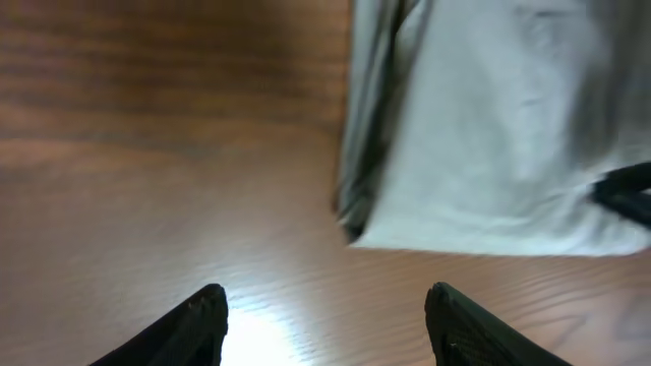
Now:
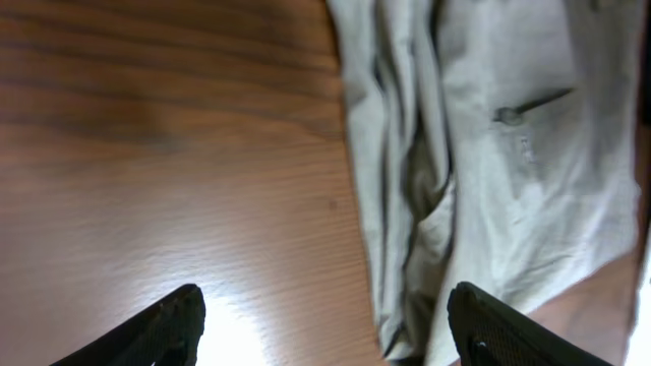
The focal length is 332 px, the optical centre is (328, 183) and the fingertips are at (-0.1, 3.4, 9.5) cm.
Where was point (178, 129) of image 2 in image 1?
[205, 137]
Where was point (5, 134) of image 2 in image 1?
[71, 150]
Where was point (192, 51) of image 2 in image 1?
[215, 70]
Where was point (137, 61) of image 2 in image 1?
[170, 82]
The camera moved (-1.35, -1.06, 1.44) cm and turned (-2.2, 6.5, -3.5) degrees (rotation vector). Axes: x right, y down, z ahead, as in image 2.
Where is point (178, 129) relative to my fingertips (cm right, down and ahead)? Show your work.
In image 1: (205, 137)
Lens distortion: small
Corrected for the turn = (205, 137) rotated by (2.2, -6.5, 3.5) degrees = (163, 112)
Parallax in y = 112 − 129 = -17 px
Pixels from centre = 112 − 183 = -71 px
Depth = (focal length × move down − pixels from centre × move ahead) ÷ parallax = (332 × (-1.06) − (-71) × 1.44) ÷ (-17) = (-351.92 − (-102.24)) ÷ (-17) = -249.68 ÷ (-17) = 14.7 cm
Right of the camera = (x − centre x) × depth ÷ focal length = (178 − 328) × 14.7 ÷ 332 = -6.6 cm
Down from the camera = (y − centre y) × depth ÷ focal length = (129 − 183) × 14.7 ÷ 332 = -2.4 cm
Offset = (right, down, depth) − fingertips = (-6.6, -2.4, 14.7) − (-0.1, 3.4, 9.5) = (-6.5, -5.8, 5.2) cm
Would the fingertips close on that exact spot? no
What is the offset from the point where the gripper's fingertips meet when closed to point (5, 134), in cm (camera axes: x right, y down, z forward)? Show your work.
In image 1: (71, 150)
Lens distortion: small
Corrected for the turn = (71, 150) rotated by (2.2, -6.5, 3.5) degrees = (6, 114)
Parallax in y = 114 − 134 = -20 px
Pixels from centre = 114 − 183 = -69 px
Depth = (focal length × move down − pixels from centre × move ahead) ÷ parallax = (332 × (-1.06) − (-69) × 1.44) ÷ (-20) = (-351.92 − (-99.36)) ÷ (-20) = -252.56 ÷ (-20) = 12.6 cm
Right of the camera = (x − centre x) × depth ÷ focal length = (5 − 328) × 12.6 ÷ 332 = -12.3 cm
Down from the camera = (y − centre y) × depth ÷ focal length = (134 − 183) × 12.6 ÷ 332 = -1.9 cm
Offset = (right, down, depth) − fingertips = (-12.3, -1.9, 12.6) − (-0.1, 3.4, 9.5) = (-12.2, -5.3, 3.1) cm
Would the fingertips close on that exact spot? no
